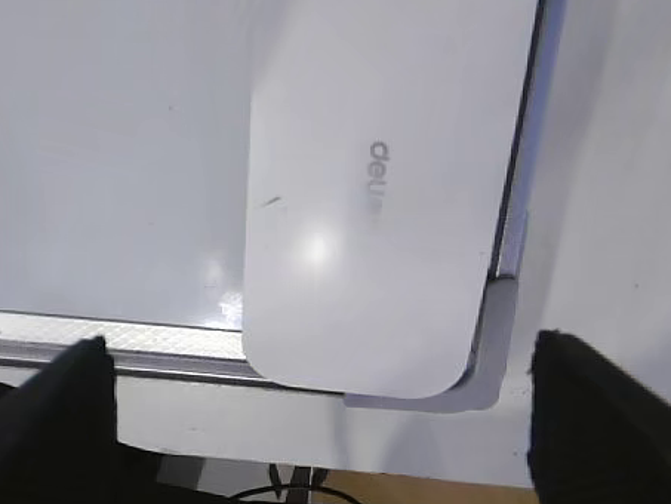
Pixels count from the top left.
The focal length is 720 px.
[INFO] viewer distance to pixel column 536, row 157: 21 centimetres
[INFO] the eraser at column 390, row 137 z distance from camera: 17 centimetres
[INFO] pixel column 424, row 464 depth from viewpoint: 26 centimetres
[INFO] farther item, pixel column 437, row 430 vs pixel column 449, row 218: Pixel column 437, row 430
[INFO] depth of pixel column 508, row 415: 25 centimetres
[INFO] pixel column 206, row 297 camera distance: 23 centimetres
